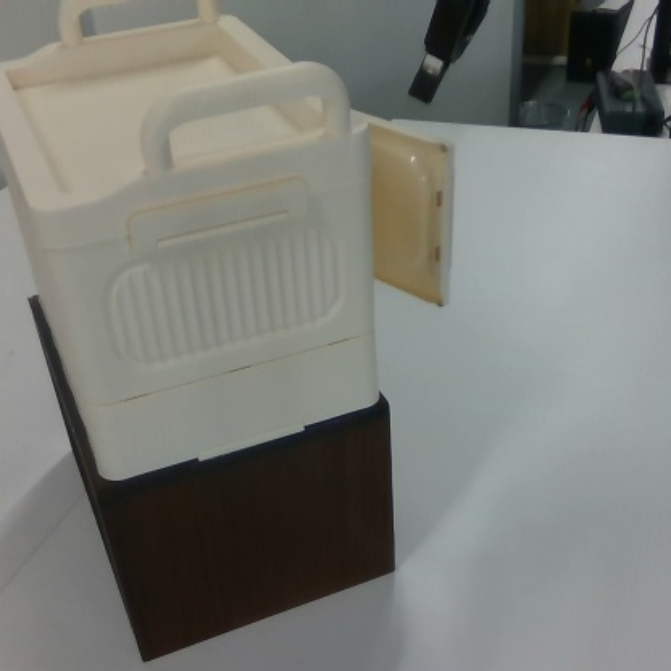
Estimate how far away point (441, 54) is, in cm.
85.4
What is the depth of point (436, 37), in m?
0.848
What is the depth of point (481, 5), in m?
0.840
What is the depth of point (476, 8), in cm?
84.3
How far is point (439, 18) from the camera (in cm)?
82.3
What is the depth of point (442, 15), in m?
0.821
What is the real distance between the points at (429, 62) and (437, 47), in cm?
2.3
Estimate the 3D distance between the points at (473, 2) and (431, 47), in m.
0.050
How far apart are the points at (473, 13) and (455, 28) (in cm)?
3.5
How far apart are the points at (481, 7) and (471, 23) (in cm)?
1.5
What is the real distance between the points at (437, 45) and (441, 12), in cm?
3.5
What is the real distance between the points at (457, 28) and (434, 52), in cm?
4.0
